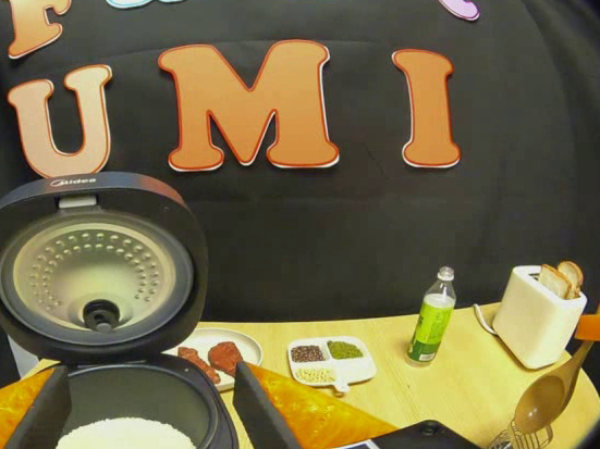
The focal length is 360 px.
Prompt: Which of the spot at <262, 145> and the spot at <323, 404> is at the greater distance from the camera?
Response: the spot at <262, 145>

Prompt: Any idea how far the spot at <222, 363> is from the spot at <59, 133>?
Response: 68.3 centimeters

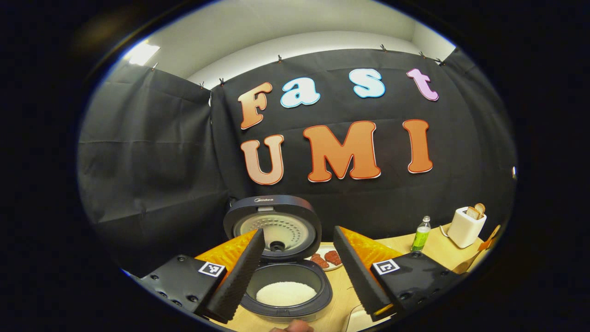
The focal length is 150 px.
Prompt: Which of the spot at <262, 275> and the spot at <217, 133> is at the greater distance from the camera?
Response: the spot at <217, 133>

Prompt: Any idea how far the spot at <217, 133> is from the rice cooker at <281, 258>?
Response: 102.7 centimeters

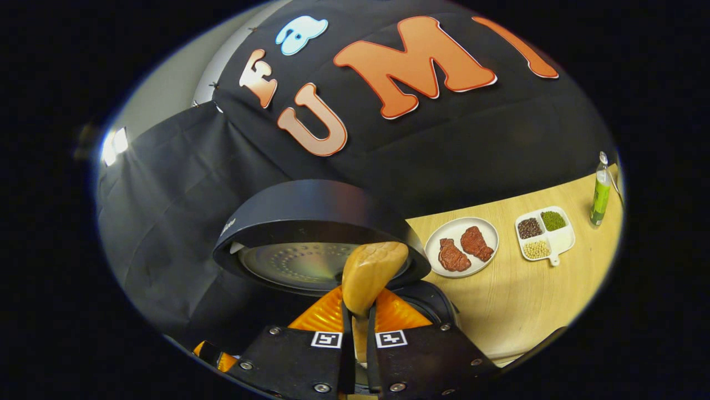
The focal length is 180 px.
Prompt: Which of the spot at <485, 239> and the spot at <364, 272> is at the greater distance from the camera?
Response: the spot at <485, 239>

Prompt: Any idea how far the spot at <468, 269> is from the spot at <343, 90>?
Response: 66.0 centimeters

